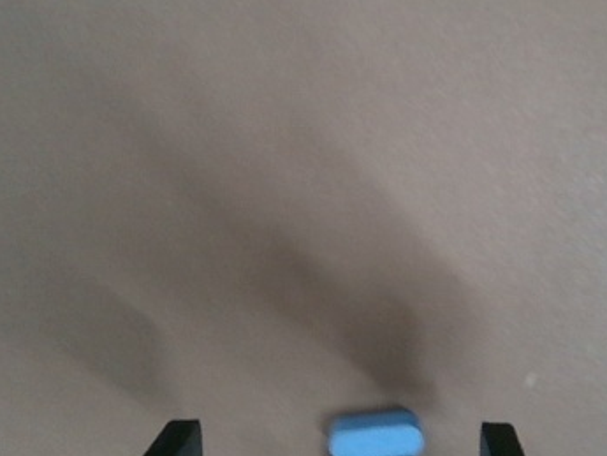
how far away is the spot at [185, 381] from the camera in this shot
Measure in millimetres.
Depth: 181 millimetres.
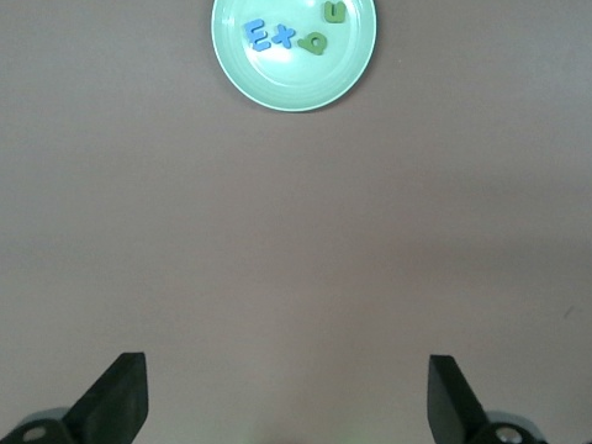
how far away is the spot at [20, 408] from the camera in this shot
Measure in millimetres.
Depth: 747 millimetres.
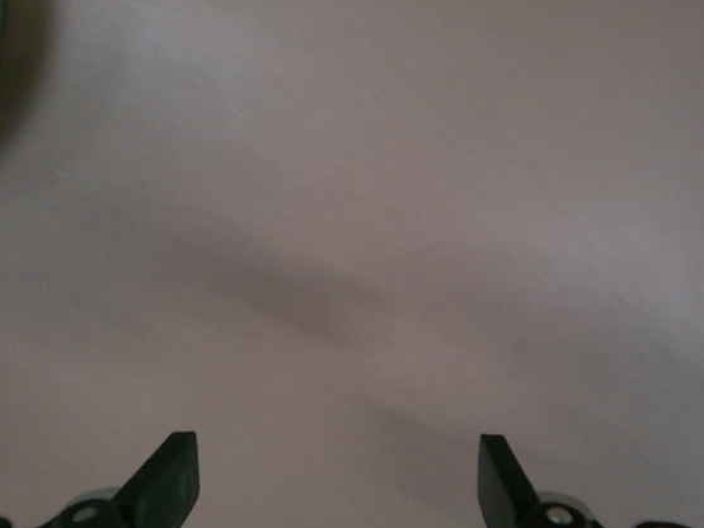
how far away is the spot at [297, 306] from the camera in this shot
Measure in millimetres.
Depth: 242 millimetres.
